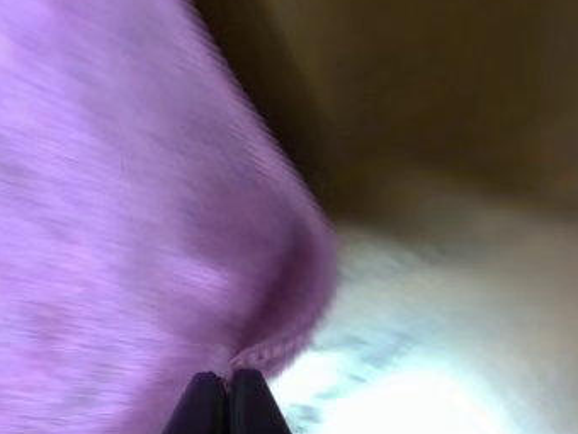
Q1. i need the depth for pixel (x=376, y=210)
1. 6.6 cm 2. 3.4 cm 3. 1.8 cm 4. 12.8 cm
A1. 4.

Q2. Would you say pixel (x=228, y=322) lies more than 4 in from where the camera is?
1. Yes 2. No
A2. 1.

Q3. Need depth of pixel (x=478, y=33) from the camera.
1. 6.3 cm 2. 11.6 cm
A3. 2.

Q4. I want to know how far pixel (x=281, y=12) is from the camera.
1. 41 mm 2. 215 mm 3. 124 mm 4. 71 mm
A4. 3.

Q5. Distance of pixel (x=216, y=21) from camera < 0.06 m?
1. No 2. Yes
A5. 1.

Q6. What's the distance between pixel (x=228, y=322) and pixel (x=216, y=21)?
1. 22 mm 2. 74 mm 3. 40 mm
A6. 2.

